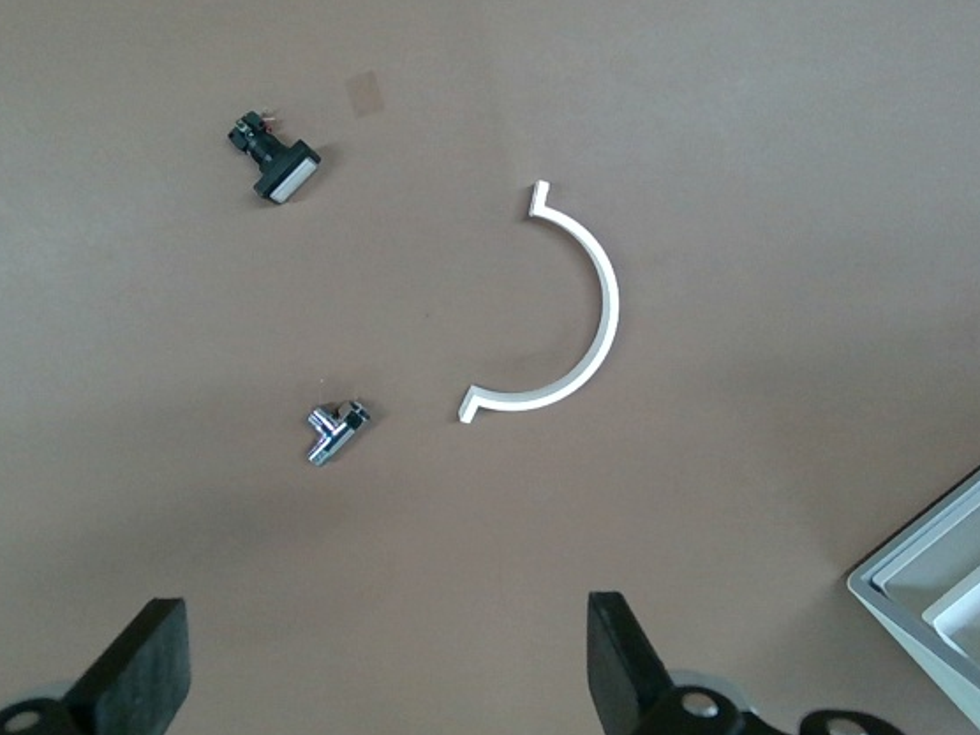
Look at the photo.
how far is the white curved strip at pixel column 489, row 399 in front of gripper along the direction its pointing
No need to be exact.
approximately 37 centimeters
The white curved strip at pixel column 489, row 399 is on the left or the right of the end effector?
right
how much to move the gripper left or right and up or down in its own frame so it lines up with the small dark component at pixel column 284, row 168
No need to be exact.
left 10 centimeters; up 17 centimeters
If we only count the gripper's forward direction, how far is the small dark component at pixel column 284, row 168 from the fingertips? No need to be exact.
approximately 35 centimeters
